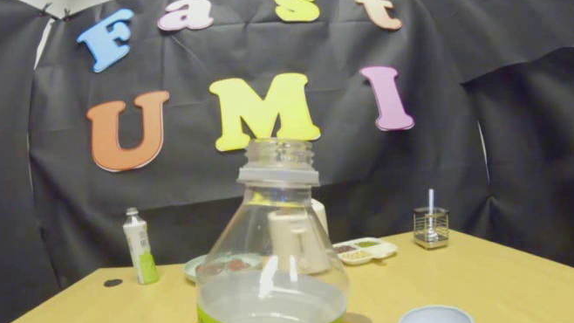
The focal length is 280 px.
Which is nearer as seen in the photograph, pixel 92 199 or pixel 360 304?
pixel 360 304

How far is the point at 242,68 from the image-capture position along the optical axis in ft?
3.154

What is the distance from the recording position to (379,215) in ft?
3.025

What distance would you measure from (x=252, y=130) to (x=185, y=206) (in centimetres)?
35.2

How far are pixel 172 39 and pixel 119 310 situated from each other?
3.440 ft

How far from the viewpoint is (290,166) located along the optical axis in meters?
0.108

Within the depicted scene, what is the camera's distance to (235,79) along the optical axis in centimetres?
94.5

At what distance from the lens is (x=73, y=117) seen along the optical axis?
0.800m

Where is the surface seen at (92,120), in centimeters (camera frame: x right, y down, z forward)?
(-68.5, -20.5, 82.4)

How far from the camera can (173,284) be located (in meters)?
0.559

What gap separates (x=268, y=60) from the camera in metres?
0.982

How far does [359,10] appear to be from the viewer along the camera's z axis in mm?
1100

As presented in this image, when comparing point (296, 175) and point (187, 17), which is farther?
point (187, 17)

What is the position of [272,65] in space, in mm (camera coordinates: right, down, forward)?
(-47, -408, 980)

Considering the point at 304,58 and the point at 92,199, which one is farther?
the point at 304,58

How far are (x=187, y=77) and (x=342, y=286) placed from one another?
0.993 metres

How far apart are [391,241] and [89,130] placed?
108.8cm

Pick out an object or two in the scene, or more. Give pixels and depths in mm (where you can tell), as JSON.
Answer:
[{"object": "small white-and-green bottle", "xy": [139, 246], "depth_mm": 577}, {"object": "glass holder", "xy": [430, 226]}, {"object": "divided snack tray", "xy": [365, 249], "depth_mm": 664}, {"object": "clear plastic bottle", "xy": [270, 310]}, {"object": "wooden table", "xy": [515, 285]}]
